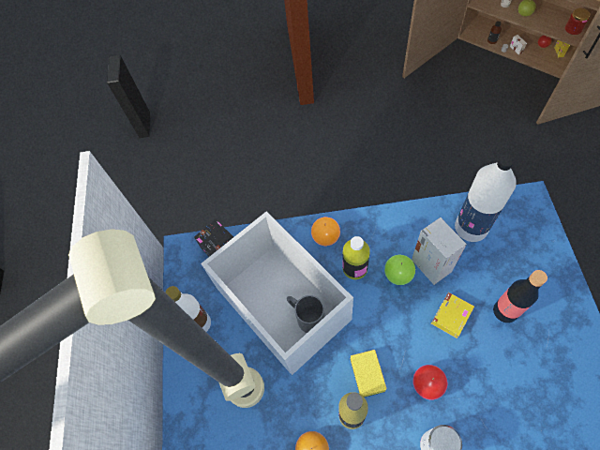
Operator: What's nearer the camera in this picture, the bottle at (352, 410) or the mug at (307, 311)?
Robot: the bottle
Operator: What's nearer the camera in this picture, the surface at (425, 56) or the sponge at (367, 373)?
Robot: the sponge at (367, 373)
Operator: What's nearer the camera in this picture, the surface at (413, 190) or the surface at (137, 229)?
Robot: the surface at (137, 229)
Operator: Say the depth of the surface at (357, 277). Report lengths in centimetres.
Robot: 126 centimetres
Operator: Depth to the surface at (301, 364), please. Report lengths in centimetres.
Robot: 116 centimetres
